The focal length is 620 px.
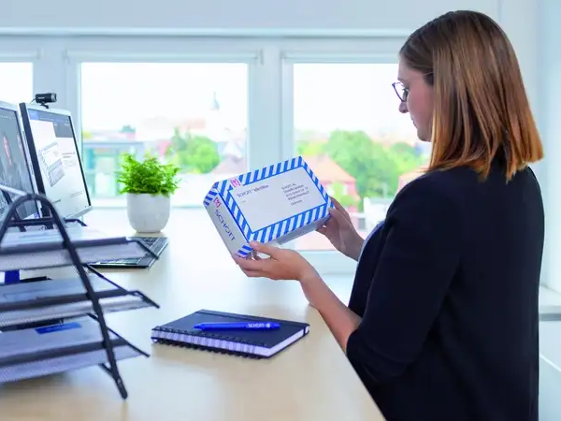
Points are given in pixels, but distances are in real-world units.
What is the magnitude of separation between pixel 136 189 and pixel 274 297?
3.33ft

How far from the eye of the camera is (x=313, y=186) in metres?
1.43

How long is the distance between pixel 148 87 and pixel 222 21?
473mm

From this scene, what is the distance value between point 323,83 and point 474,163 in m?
1.86

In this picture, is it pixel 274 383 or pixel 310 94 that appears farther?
pixel 310 94

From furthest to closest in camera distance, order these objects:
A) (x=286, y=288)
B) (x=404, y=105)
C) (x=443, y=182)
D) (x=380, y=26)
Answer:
(x=380, y=26)
(x=286, y=288)
(x=404, y=105)
(x=443, y=182)

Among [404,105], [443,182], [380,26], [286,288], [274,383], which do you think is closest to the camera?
[274,383]

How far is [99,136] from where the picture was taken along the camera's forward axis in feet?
9.31

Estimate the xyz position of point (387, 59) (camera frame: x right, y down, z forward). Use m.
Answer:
(0.49, -0.70, 2.84)

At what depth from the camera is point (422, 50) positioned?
1172 mm

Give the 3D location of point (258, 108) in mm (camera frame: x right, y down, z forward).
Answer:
(-100, -467, 2814)

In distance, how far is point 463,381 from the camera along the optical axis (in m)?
1.08

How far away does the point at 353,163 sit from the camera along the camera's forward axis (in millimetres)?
2878

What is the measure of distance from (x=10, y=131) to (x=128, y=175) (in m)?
0.76

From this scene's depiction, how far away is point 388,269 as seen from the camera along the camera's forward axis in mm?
1061

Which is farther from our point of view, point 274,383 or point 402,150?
point 402,150

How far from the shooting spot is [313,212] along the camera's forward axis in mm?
1408

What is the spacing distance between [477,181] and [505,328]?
267mm

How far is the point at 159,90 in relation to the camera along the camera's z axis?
9.26ft

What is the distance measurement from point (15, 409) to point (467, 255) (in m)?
0.72

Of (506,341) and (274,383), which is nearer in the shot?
(274,383)

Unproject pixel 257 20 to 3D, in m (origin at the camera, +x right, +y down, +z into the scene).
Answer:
(-0.10, -0.81, 2.64)

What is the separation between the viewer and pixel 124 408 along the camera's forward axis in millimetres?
790
